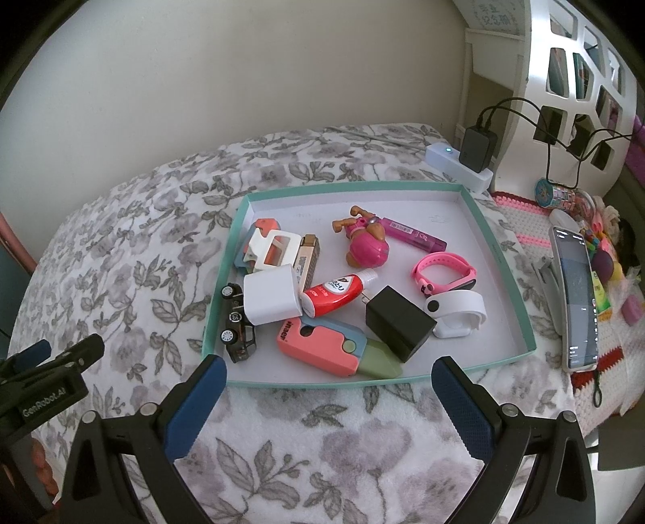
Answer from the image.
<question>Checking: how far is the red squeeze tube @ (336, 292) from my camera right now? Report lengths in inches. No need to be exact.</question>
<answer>8</answer>
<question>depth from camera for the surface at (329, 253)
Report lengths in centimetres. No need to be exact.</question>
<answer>27</answer>
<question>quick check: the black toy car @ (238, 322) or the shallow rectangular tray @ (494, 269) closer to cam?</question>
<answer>black toy car</answer>
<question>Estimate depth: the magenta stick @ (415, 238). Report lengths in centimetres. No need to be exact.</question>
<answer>26</answer>
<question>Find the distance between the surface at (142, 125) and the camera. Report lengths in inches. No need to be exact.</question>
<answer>16</answer>
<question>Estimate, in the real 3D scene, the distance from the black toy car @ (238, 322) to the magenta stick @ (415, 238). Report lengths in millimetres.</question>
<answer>198</answer>
